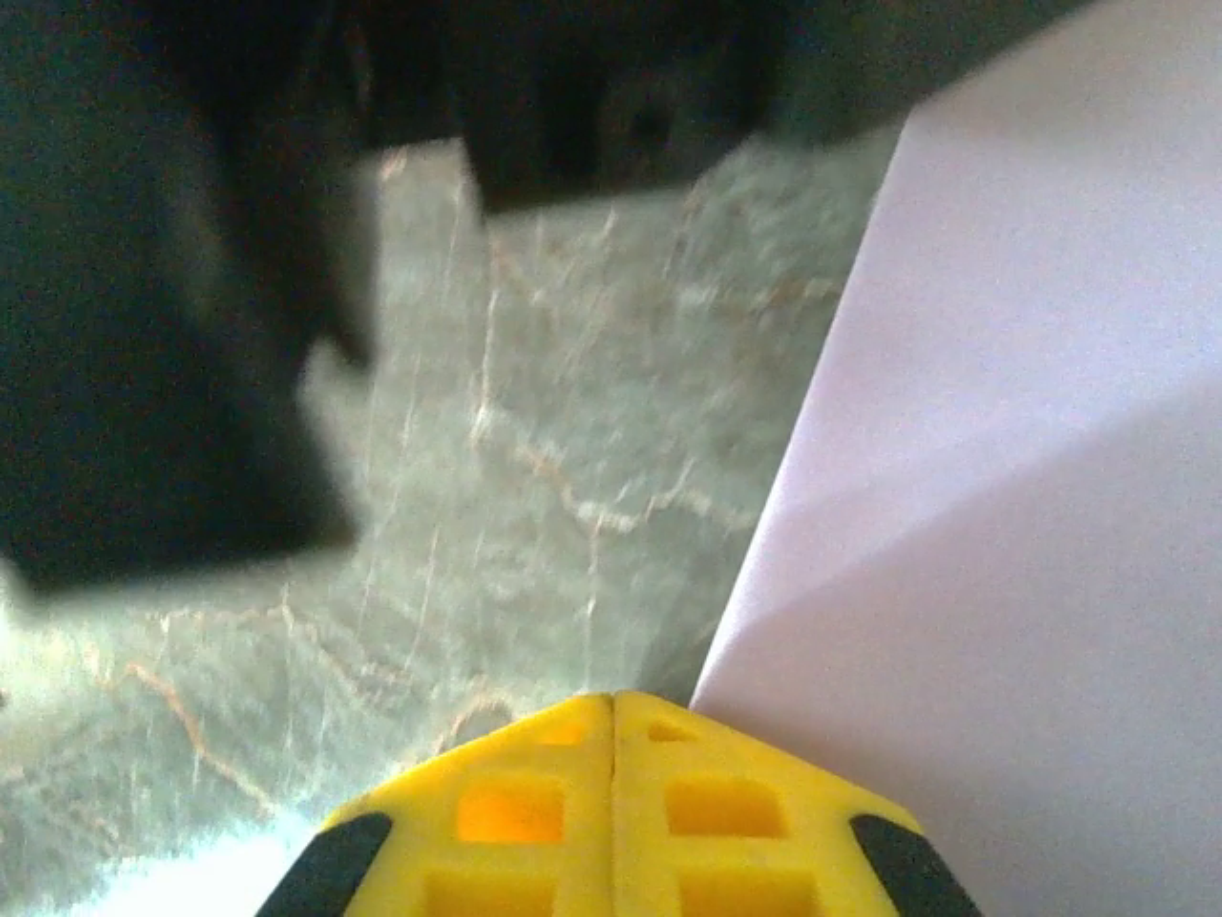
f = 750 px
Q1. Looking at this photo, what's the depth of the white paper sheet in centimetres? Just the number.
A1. 7

